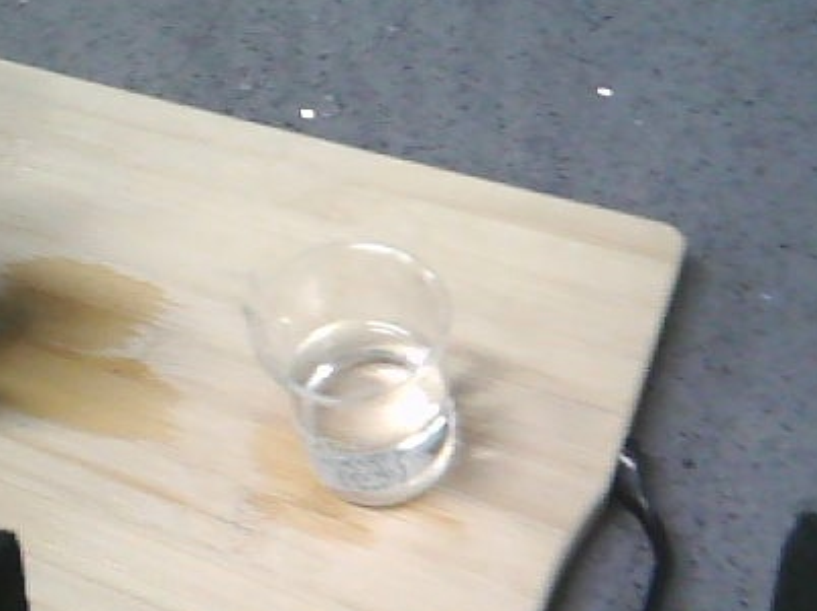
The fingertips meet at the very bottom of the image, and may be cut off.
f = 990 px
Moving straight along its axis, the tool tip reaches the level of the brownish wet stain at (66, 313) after 21.3 cm.
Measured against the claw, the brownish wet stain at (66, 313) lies left.
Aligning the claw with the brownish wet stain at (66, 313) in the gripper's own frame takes 11.3 cm left and 4.2 cm down.
